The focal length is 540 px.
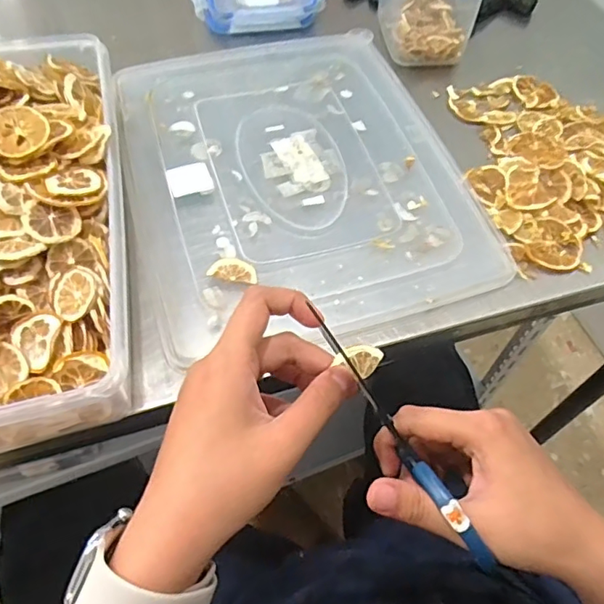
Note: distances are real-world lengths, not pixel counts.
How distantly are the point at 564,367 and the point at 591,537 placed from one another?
3.327 ft

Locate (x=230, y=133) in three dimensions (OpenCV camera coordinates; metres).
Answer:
(-0.066, -0.156, 0.497)

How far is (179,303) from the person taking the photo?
1.312ft

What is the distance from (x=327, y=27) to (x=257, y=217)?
0.350m

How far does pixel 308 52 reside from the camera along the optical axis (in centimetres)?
57.8

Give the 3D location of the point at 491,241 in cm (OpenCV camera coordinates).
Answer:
(15.6, -5.0, 44.3)

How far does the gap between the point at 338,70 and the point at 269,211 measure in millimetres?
207

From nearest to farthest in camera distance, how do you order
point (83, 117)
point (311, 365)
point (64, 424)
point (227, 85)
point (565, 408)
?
point (311, 365) < point (64, 424) < point (83, 117) < point (227, 85) < point (565, 408)

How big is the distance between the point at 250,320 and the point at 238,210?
19.5 cm

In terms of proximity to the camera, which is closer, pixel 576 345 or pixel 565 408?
pixel 565 408

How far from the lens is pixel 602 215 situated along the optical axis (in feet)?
1.518

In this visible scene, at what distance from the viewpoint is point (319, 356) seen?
0.982 ft

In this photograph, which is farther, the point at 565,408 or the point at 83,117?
the point at 565,408

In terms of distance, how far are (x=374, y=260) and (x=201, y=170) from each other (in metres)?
0.172

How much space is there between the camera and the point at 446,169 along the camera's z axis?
1.593 feet

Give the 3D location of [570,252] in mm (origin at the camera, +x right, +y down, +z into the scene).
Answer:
(220, -40, 439)

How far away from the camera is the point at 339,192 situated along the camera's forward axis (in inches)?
18.32

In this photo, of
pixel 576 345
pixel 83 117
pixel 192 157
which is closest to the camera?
pixel 83 117

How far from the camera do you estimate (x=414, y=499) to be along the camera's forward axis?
0.906 ft

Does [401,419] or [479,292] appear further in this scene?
[479,292]

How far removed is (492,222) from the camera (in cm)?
45.2

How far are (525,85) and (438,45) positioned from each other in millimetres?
101

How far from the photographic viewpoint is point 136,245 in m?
0.429
